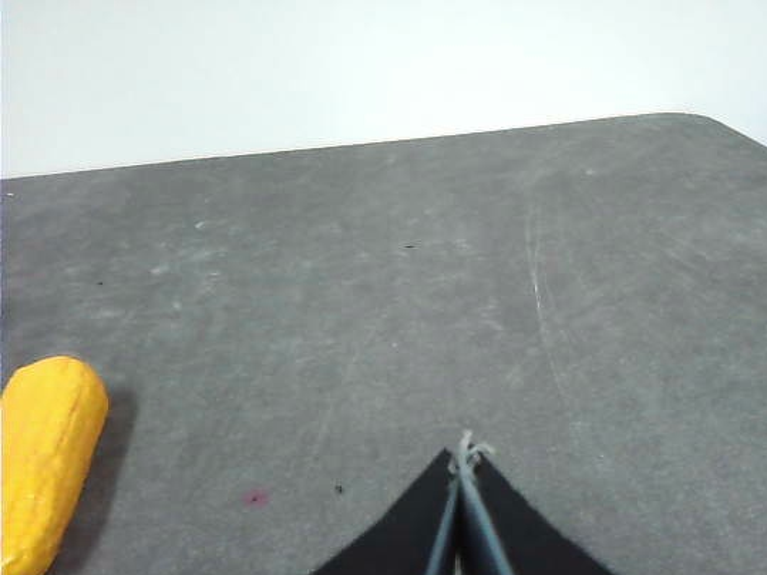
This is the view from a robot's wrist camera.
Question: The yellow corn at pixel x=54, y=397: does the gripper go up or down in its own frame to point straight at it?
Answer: down

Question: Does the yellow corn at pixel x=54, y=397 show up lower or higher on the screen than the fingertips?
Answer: higher

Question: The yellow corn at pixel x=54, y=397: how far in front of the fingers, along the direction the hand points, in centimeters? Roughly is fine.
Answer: 16

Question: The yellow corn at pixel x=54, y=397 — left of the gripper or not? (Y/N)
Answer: Y

